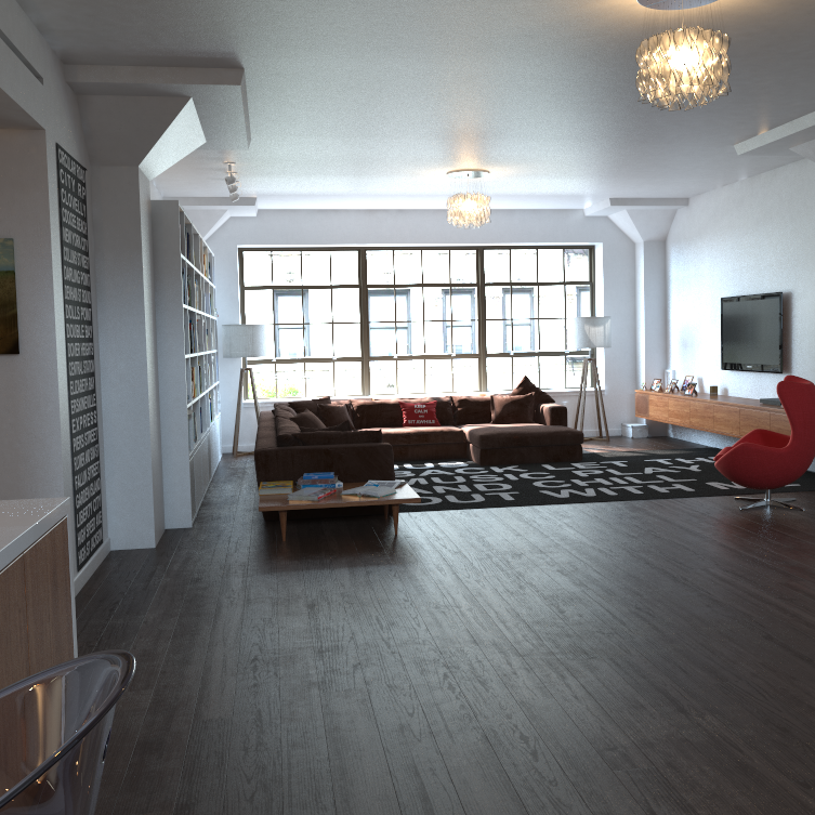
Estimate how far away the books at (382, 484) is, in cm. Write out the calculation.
Opposite edges: (365, 482), (404, 485)
Actual size ~ 29.2 cm
Size in pixels = sqrt((404 - 365)**2 + (485 - 482)**2) = 39 px
Focal length ~ 960 px
Depth = focal length * actual size / size in pixels = 960 * 29.2 / 39 = 718.8 cm
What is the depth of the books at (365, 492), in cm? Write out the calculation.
Opposite edges: (343, 490), (396, 493)
Actual size ~ 37.7 cm
Size in pixels = sqrt((396 - 343)**2 + (493 - 490)**2) = 53 px
Depth = focal length * actual size / size in pixels = 960 * 37.7 / 53 = 682.9 cm
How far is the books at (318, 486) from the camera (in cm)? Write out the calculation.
Opposite edges: (296, 484), (343, 484)
Actual size ~ 35.1 cm
Size in pixels = 343 - 296 = 47 px
Depth = focal length * actual size / size in pixels = 960 * 35.1 / 47 = 716.9 cm
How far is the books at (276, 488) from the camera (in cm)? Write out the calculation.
Opposite edges: (258, 488), (293, 487)
Actual size ~ 25.7 cm
Size in pixels = sqrt((293 - 258)**2 + (488 - 487)**2) = 35 px
Depth = focal length * actual size / size in pixels = 960 * 25.7 / 35 = 704.9 cm
